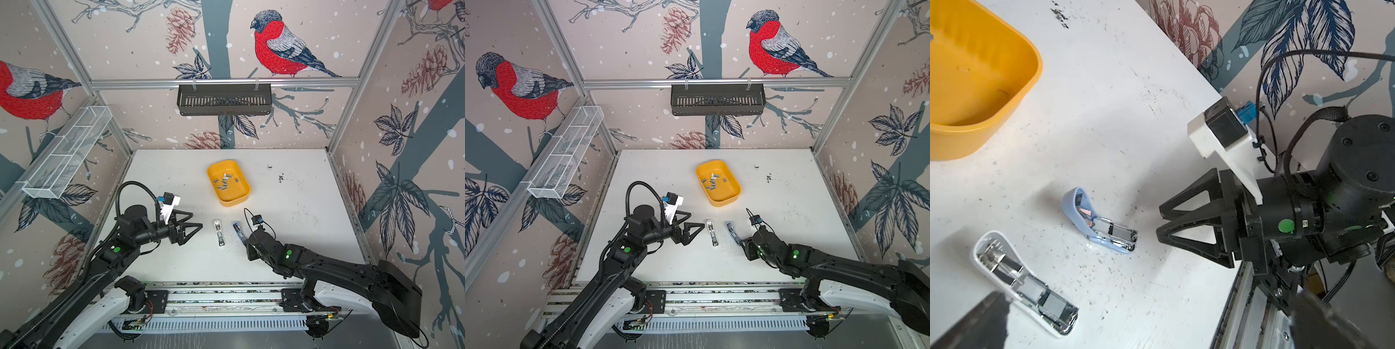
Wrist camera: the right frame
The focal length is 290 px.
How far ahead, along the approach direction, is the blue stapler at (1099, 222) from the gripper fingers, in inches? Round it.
Approximately 7 in.
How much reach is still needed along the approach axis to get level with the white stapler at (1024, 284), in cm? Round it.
Close to 11 cm.
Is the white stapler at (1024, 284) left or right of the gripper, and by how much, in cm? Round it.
Roughly 10 cm to the left.
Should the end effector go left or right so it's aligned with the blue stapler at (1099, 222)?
It's left for the blue stapler at (1099, 222).
